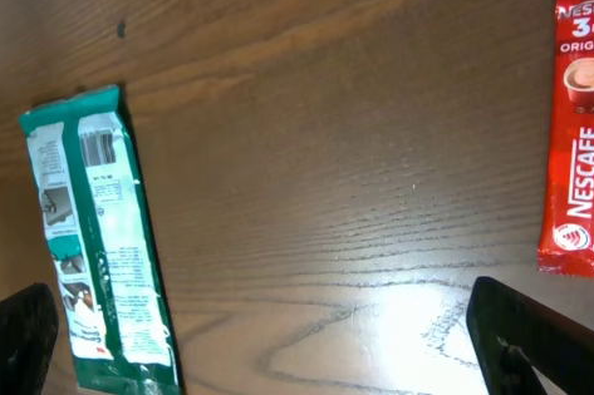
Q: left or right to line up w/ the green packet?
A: left
